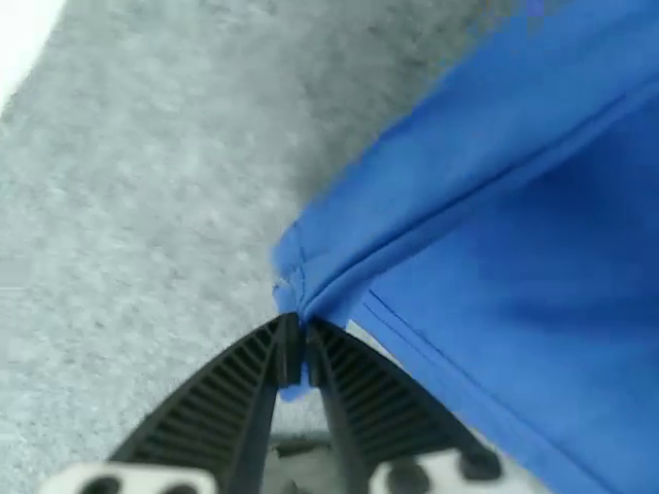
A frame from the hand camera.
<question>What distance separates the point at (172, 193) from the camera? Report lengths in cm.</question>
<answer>24.7 centimeters</answer>
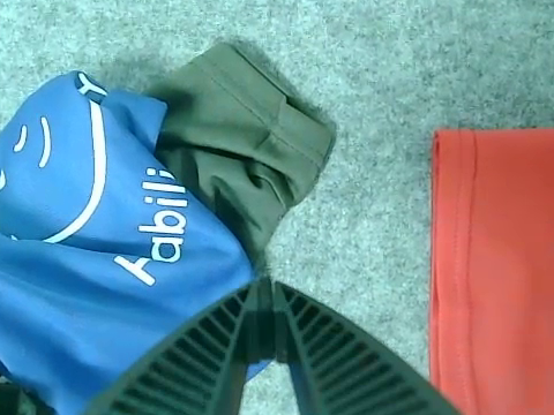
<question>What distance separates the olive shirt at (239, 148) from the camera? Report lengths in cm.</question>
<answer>23.8 centimeters</answer>
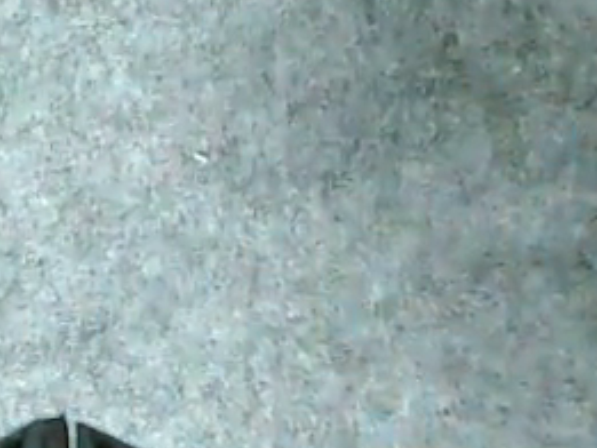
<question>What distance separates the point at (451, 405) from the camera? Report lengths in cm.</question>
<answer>24.7 centimeters</answer>
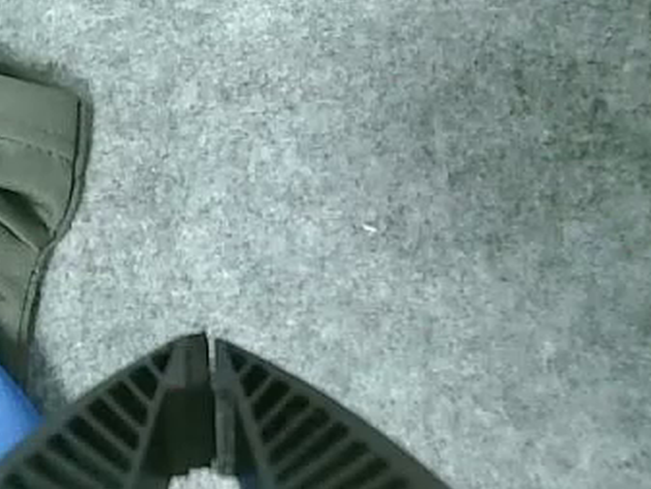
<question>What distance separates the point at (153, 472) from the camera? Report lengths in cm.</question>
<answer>10.6 centimeters</answer>
